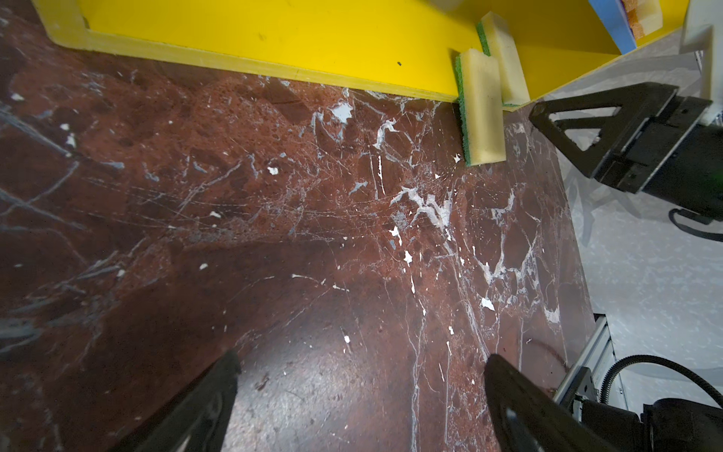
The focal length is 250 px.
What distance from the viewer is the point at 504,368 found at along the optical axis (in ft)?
0.272

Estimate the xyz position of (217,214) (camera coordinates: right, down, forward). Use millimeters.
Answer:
(-77, -5, 137)

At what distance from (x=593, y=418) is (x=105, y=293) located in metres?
0.525

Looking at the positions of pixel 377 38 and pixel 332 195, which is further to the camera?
pixel 377 38

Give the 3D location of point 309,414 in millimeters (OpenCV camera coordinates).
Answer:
(-30, 104, 149)

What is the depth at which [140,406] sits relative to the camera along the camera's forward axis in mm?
108

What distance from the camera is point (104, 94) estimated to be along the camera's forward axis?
4.60 inches

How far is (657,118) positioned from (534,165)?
281 mm

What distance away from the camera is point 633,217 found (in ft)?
1.711

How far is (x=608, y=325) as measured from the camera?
567mm

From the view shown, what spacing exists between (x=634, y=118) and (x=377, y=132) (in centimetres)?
19.0

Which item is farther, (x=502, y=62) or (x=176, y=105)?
(x=502, y=62)

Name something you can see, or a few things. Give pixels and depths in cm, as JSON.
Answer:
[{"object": "table", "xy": [274, 203], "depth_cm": 15.7}]

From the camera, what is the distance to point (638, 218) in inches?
20.31

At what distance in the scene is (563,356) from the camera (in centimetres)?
39.4

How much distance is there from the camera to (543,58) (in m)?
0.372

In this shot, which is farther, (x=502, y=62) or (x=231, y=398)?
(x=502, y=62)

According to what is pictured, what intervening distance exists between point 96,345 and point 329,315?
0.355 ft
